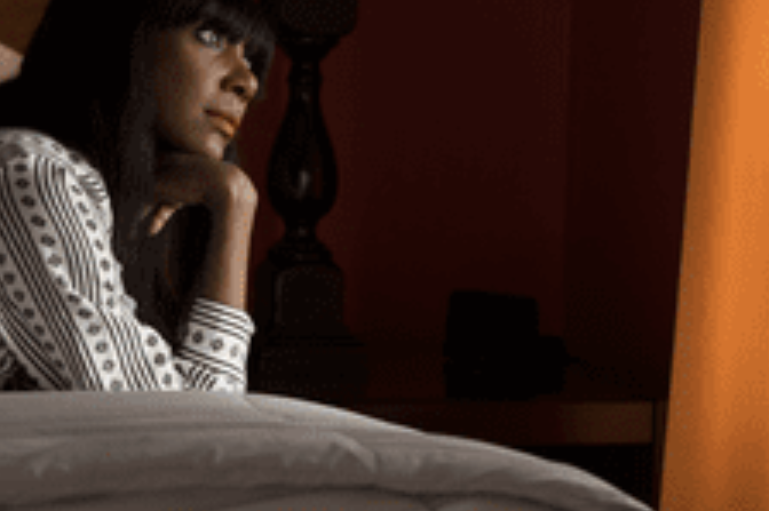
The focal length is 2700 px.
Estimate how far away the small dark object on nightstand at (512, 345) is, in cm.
407.8
